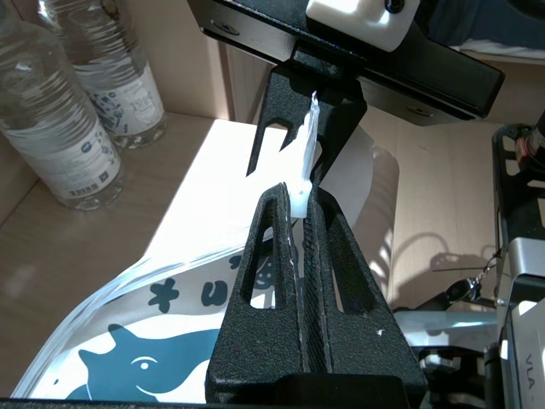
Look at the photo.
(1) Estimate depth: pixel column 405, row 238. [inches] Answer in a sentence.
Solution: Pixel column 405, row 238 sits 46.7 inches from the camera.
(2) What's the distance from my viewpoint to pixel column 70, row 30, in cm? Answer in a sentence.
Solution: The camera sees pixel column 70, row 30 at a depth of 29.8 centimeters.
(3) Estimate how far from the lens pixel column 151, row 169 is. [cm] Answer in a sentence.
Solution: Along the camera's viewing axis, pixel column 151, row 169 is 36.9 centimeters out.
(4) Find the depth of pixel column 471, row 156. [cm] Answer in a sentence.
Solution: Seen from the camera, pixel column 471, row 156 lies at a depth of 140.8 centimeters.
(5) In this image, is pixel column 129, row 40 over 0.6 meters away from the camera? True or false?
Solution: false
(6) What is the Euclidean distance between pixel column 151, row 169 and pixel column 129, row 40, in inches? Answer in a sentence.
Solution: The straight-line distance between pixel column 151, row 169 and pixel column 129, row 40 is 4.7 inches.
